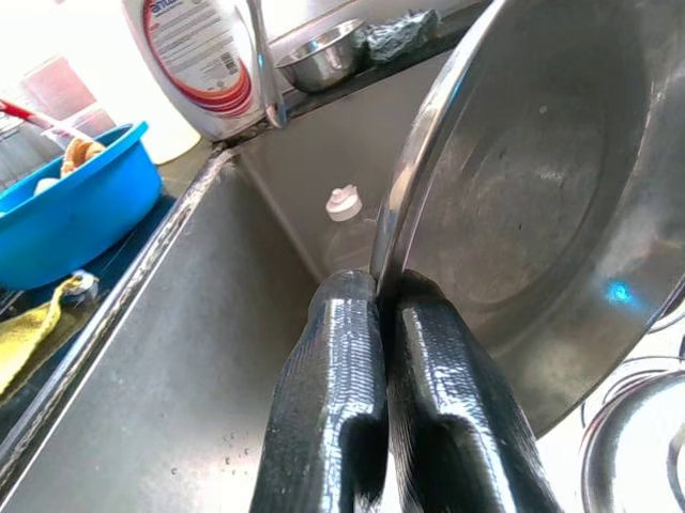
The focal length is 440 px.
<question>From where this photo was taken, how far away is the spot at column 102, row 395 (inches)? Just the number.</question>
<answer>8.1</answer>
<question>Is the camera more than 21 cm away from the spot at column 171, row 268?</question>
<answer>Yes.</answer>
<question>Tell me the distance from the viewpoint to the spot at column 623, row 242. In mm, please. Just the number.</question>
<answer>175</answer>
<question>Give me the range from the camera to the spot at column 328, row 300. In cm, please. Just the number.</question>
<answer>7.6</answer>
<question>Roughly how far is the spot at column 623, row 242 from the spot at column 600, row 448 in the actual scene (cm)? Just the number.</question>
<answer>16.8</answer>
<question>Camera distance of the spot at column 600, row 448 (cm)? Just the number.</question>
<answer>27.2</answer>
